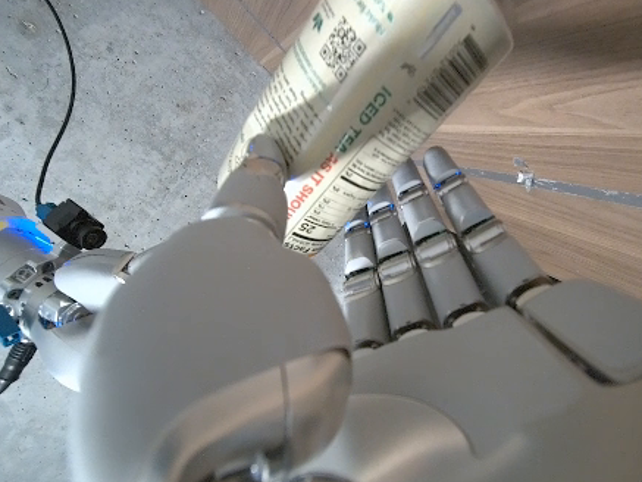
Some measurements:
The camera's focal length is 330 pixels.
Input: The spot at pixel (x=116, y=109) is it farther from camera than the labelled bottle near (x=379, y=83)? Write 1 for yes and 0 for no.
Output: 1
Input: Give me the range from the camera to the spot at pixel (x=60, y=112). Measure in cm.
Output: ~75.5 cm
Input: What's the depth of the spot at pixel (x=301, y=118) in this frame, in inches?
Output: ~4.9 in
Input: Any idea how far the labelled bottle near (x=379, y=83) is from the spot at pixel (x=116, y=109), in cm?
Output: ~82.5 cm
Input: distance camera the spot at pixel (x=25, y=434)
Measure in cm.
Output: ~91.9 cm
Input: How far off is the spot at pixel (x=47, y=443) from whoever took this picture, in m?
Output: ~0.941 m
